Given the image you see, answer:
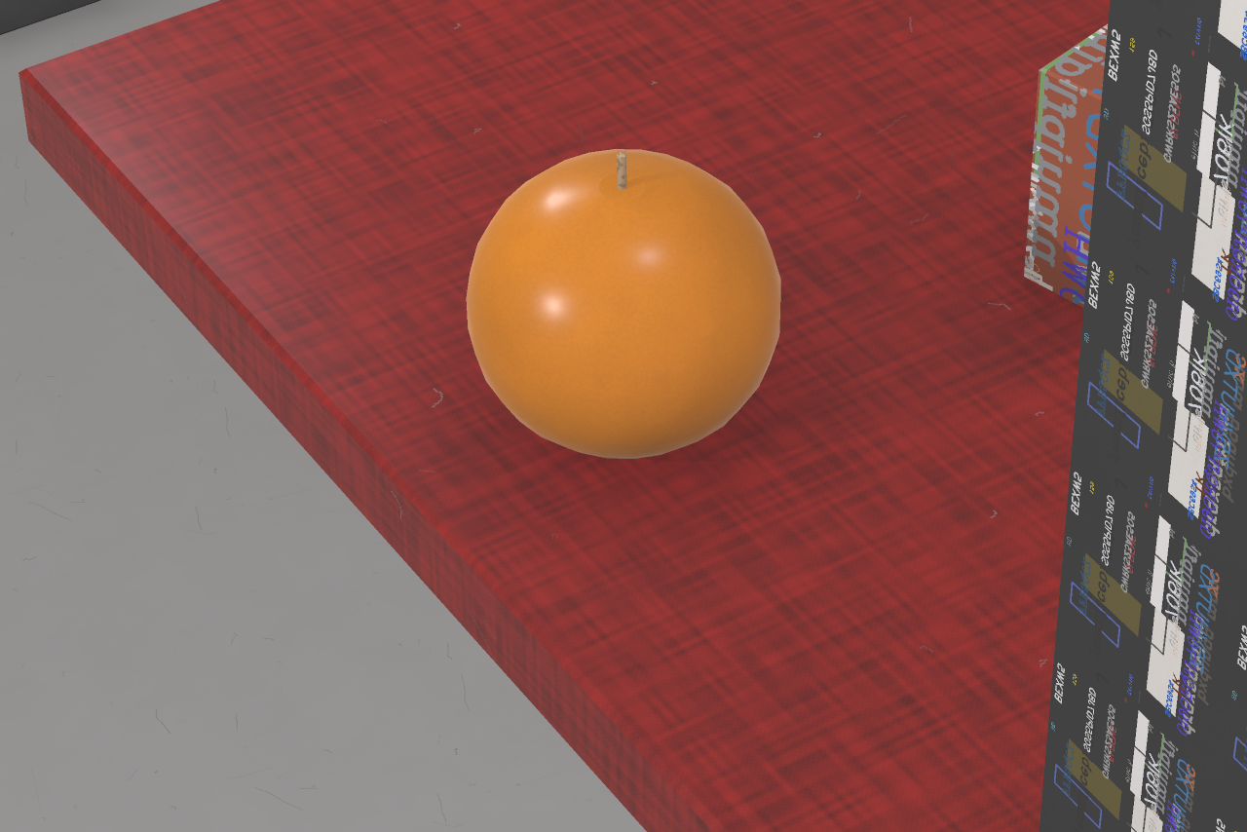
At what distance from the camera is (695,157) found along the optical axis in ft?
3.548

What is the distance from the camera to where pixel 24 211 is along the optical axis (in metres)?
2.631

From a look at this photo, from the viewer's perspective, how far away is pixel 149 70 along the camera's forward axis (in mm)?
1120

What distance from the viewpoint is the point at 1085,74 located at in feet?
3.230

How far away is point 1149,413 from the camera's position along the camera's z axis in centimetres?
71.8

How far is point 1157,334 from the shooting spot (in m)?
0.705

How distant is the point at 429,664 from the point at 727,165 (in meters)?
1.216

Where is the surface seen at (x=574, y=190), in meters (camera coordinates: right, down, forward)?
(-0.013, -0.059, 0.942)

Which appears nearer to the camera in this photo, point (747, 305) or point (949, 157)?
point (747, 305)

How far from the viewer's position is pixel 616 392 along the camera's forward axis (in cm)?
93.1

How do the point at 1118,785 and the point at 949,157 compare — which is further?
the point at 949,157

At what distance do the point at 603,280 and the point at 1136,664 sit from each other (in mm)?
219

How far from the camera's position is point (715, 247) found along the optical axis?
3.066 feet

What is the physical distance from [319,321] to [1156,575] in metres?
0.351

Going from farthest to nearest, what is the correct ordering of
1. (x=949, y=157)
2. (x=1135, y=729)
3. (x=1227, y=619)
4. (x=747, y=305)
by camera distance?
(x=949, y=157) → (x=747, y=305) → (x=1135, y=729) → (x=1227, y=619)

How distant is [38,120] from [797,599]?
0.327m

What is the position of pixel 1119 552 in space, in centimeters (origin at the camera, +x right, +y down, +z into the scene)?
(10.2, 2.8, 74.7)

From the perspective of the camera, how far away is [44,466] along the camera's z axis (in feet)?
7.919

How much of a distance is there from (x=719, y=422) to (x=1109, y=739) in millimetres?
205

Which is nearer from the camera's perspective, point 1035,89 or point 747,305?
point 747,305

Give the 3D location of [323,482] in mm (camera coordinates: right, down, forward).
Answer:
(-198, 44, 2397)

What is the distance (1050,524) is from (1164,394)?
0.245 m

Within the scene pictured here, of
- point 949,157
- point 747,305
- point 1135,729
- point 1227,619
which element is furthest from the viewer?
point 949,157
